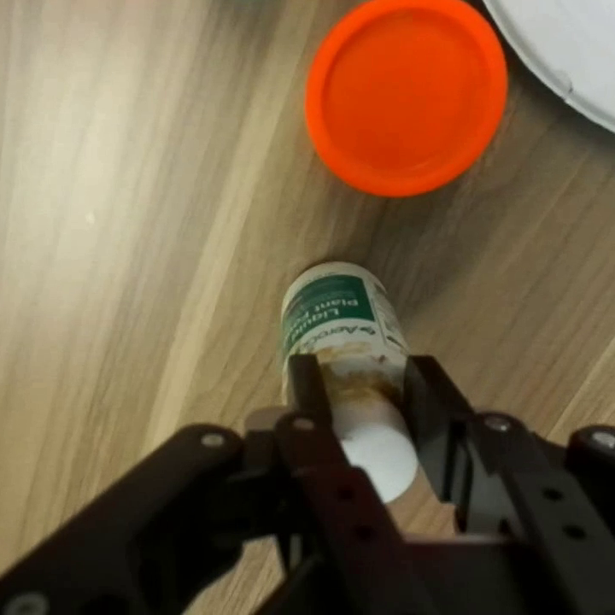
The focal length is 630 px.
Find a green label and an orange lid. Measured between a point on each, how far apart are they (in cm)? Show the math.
Green label: pixel (334, 300), depth ≈ 20.3 cm
Orange lid: pixel (406, 90), depth ≈ 16.5 cm
Gap across the image ≈ 5.6 cm
Depth gap = 20.3 − 16.5 = 3.8 cm
Distance = √(gap across the image² + depth gap²) = √(5.6² + 3.8²) = 6.8 cm
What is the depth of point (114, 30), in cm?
20.8
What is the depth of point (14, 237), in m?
0.24
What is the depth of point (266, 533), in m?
0.12
